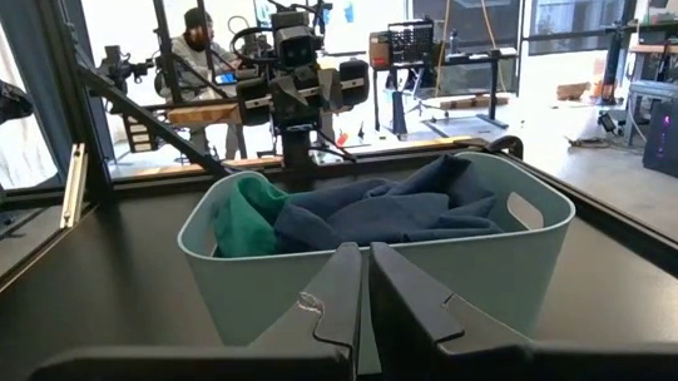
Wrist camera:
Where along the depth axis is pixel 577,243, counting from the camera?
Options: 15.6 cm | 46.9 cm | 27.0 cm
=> 46.9 cm
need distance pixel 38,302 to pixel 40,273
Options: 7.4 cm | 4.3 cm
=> 7.4 cm
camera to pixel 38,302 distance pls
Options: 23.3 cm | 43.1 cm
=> 43.1 cm
